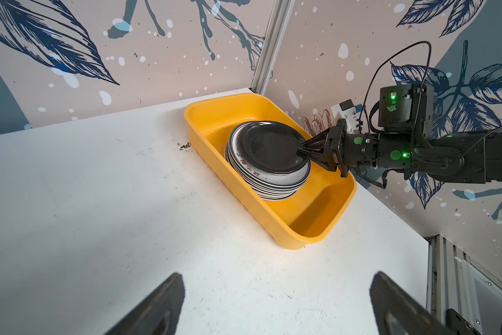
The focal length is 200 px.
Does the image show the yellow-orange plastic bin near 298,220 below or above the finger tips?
Above
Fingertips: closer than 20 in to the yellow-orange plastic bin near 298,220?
Yes
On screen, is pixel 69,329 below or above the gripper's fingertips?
Below
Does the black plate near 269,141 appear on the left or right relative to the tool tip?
left
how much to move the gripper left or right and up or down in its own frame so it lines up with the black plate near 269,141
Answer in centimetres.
left by 1.1; down by 5.6
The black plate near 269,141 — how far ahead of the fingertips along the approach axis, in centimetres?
35.6
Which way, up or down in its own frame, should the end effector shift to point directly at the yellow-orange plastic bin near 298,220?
down
